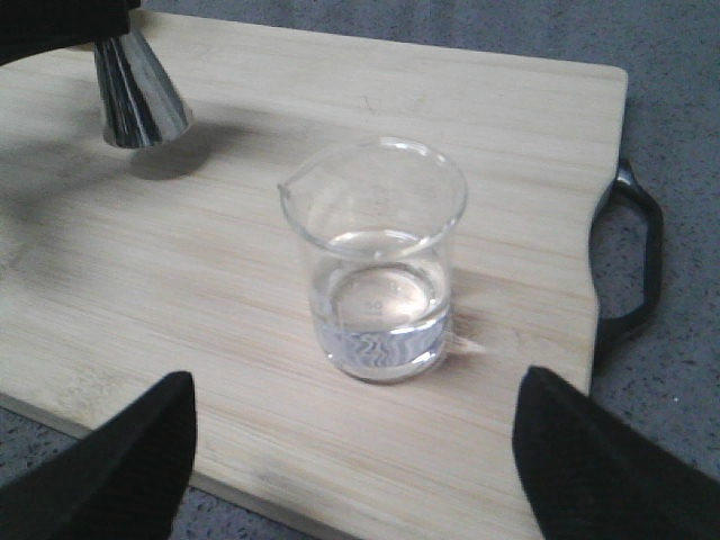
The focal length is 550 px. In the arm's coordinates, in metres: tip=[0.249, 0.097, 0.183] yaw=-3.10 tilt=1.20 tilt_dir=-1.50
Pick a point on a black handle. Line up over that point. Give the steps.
Black handle: at (613, 329)
Where the gripper would land: (385, 505)
Error right in the picture ≈ 0.081 m
Error up in the picture ≈ 0.057 m
Picture right, in the arm's axes = (cos(yaw), sin(yaw)) = (cos(-3.10), sin(-3.10)) = (-0.999, -0.042)
Picture up, in the arm's axes = (-sin(yaw), cos(yaw)) = (0.042, -0.999)
Move = error right × picture right + error up × picture up = 0.081 × (-0.999, -0.042) + 0.057 × (0.042, -0.999) = (-0.079, -0.060) m
Target = tip + move = (0.249, 0.097) + (-0.079, -0.060) = (0.170, 0.037) m
Length of the move = √((-0.079)² + (-0.060)²) = 0.099 m
Lined up before moving (within 0.02 m)? 0.099 ≥ 0.02, so no
